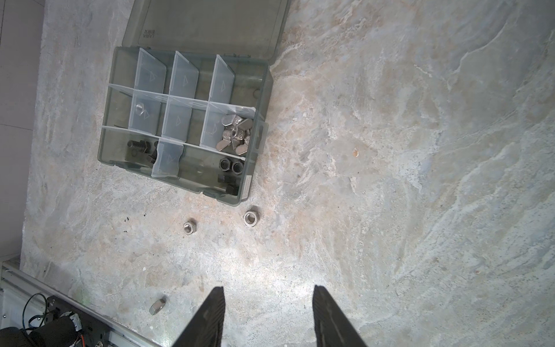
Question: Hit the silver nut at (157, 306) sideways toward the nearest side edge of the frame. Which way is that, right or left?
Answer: Left.

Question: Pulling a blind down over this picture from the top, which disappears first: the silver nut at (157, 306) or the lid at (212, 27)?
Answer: The lid.

